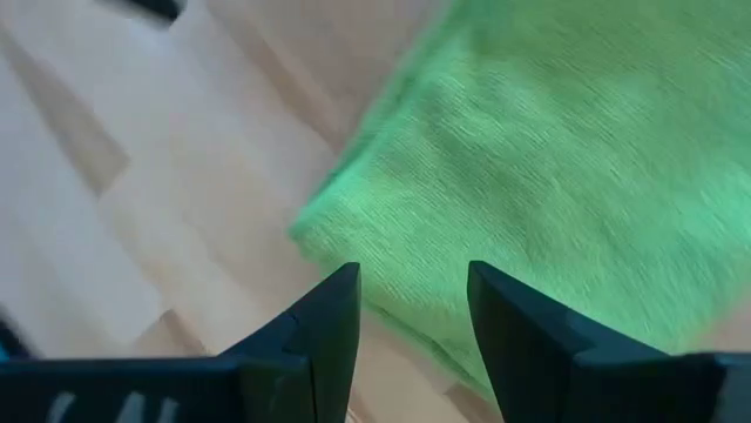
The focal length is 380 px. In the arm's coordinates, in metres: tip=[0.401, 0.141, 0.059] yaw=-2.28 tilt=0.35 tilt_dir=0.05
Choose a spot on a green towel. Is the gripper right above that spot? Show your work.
Green towel: at (546, 160)
Going straight down, the gripper lands at: (437, 239)
Error right in the image ≈ 0.044 m
Error up in the image ≈ 0.034 m
Image right, in the arm's axes = (cos(yaw), sin(yaw)) = (cos(-2.28), sin(-2.28)) = (-0.651, -0.759)
Image up, in the arm's axes = (-sin(yaw), cos(yaw)) = (0.759, -0.651)
Move = error right × image right + error up × image up = 0.044 × (-0.651, -0.759) + 0.034 × (0.759, -0.651) = (-0.003, -0.056) m
Goal = tip + move = (0.401, 0.141) + (-0.003, -0.056) = (0.398, 0.085) m
Length of the move = √((-0.003)² + (-0.056)²) = 0.056 m
Lined up (within 0.02 m)? 0.056 ≥ 0.02, so no
